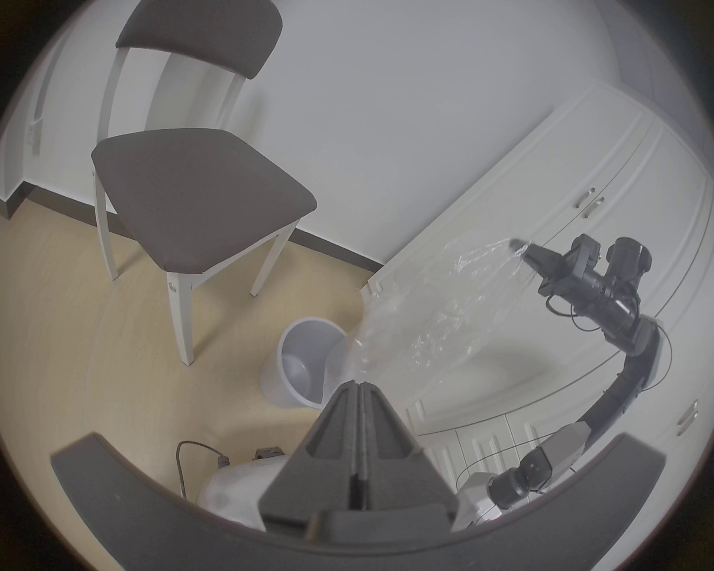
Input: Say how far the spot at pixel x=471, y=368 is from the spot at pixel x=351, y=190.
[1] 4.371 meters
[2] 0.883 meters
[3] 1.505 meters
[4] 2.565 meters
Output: [2] 0.883 meters
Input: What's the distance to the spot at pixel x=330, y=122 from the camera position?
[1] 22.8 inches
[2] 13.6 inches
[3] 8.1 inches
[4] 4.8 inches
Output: [1] 22.8 inches
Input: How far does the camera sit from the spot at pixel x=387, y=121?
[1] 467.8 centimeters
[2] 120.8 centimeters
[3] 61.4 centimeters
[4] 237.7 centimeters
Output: [3] 61.4 centimeters
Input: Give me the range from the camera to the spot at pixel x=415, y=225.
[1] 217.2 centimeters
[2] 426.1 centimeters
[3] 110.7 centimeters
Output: [3] 110.7 centimeters
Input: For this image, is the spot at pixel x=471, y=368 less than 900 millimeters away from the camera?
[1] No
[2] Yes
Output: [2] Yes
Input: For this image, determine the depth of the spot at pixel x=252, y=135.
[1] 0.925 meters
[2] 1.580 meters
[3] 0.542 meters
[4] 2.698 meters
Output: [3] 0.542 meters
